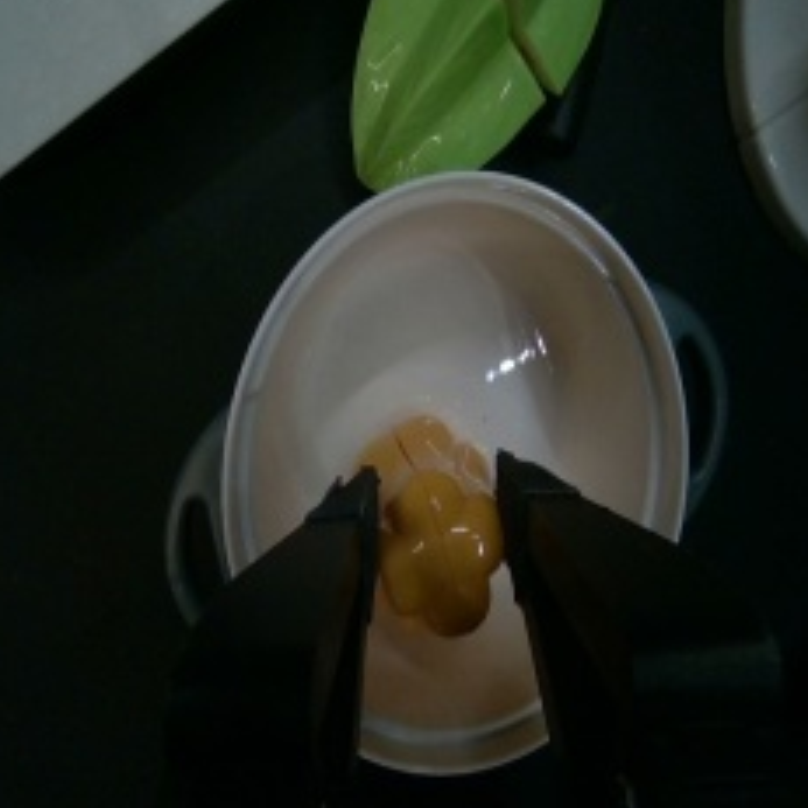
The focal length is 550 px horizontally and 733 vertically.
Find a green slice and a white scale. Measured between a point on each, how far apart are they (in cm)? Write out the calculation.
Green slice: pixel (442, 82), depth ≈ 13.0 cm
White scale: pixel (36, 50), depth ≈ 11.8 cm
Offset in the image plane ≈ 8.9 cm
Depth offset = 13.0 − 11.8 = 1.2 cm
Straight-line distance = √(offset in the image plane² + depth offset²) = √(8.9² + 1.2²) = 9.0 cm
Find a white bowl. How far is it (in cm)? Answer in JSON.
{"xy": [494, 306], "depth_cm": 15.3}
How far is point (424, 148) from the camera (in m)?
0.14
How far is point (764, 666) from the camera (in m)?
0.07
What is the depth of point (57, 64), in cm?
11.9
